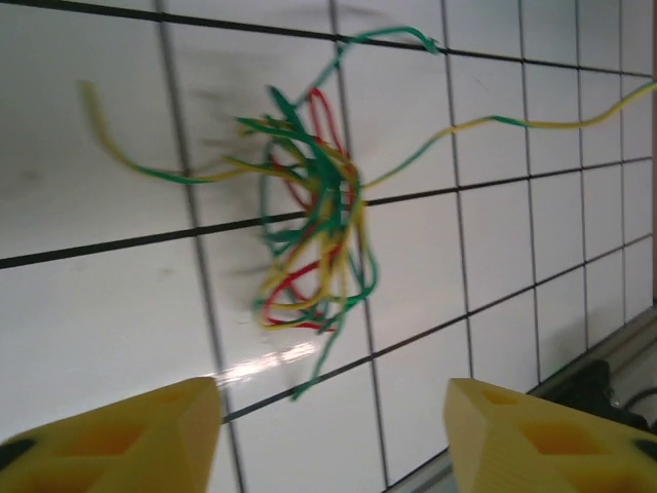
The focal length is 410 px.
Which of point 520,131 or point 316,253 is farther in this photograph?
point 520,131

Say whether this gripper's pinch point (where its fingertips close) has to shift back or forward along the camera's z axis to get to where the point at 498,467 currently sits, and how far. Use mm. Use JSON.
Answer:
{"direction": "back", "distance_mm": 27}

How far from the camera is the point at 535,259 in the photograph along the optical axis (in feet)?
1.231

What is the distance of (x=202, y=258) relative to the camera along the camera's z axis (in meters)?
0.202

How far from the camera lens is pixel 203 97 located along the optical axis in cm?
19.8

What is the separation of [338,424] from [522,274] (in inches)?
8.59

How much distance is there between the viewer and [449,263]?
306mm

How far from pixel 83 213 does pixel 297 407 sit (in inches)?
6.04

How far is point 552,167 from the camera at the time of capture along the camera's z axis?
384 mm

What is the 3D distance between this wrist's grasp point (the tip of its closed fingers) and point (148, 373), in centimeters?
13.2

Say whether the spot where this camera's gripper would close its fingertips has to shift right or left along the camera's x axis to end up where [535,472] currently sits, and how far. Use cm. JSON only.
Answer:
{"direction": "right", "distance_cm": 2.8}

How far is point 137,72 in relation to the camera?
181 millimetres

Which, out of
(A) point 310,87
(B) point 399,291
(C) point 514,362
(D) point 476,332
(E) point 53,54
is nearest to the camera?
(E) point 53,54

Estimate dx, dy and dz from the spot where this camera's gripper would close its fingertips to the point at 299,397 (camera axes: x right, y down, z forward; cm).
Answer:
(-1.7, 5.4, 14.5)

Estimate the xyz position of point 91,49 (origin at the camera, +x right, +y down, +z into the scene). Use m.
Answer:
(-0.099, -0.084, 0.170)

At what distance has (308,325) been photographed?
0.771 ft

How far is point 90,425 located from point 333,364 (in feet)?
0.624

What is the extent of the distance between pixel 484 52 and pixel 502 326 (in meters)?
0.226

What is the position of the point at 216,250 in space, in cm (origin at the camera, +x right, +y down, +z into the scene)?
(-5.6, 0.1, 20.6)

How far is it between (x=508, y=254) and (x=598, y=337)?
21.5 centimetres

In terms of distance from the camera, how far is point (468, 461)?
0.080 meters

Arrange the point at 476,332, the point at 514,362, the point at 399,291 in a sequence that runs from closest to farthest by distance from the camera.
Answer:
the point at 399,291
the point at 476,332
the point at 514,362

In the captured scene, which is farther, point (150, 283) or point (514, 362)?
point (514, 362)

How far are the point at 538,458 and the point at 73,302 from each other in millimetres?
179

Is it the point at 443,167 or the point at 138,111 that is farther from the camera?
the point at 443,167

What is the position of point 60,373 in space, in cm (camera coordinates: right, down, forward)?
(-11.3, 5.3, 17.1)

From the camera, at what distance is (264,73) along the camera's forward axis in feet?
0.704
